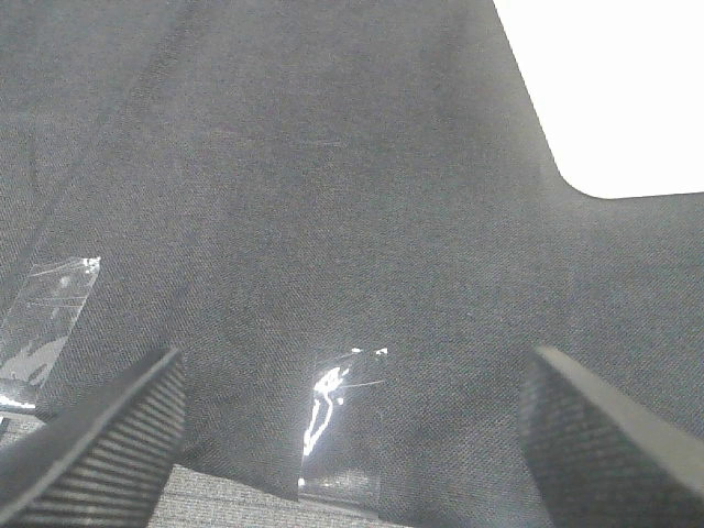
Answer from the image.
Input: Tell me how far into the scene the surface at (x=32, y=307) sits, measured from the camera. Report lengths in cm.
Output: 36.6 cm
Input: Estimate the camera's range to the surface at (x=444, y=210). Report lengths in cm.
Output: 41.2 cm
Input: Taking 60 cm as the threshold, is the surface at (x=433, y=195) beyond it from the camera?
Output: nope
Input: How far does the camera sit from the surface at (x=677, y=207) in cm?
Output: 41.2 cm
Input: Please tell me the depth of the surface at (x=256, y=245) as seen from the camera. Report lengths in cm.
Output: 39.3 cm
Input: From this vantage point, how far off is the surface at (x=102, y=140) in cm?
Output: 44.7 cm
Input: Camera-to-surface at (x=19, y=248) range in cm?
Output: 39.1 cm
